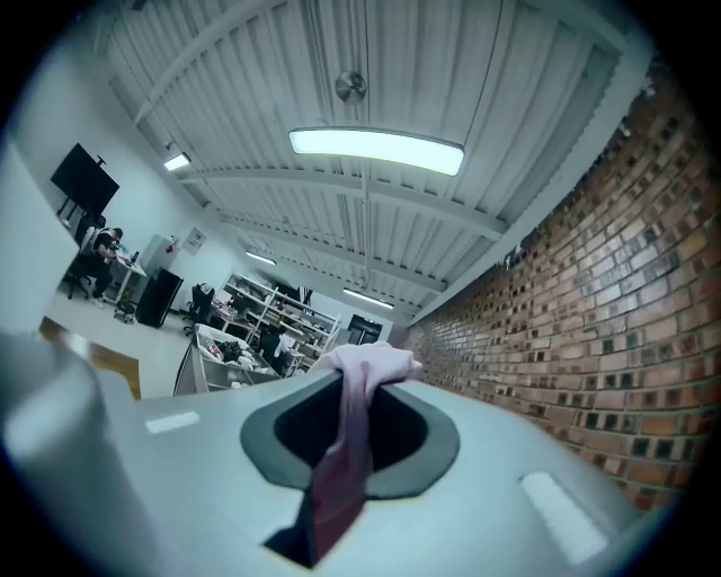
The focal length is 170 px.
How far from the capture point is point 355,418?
3.37 inches

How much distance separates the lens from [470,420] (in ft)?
0.162

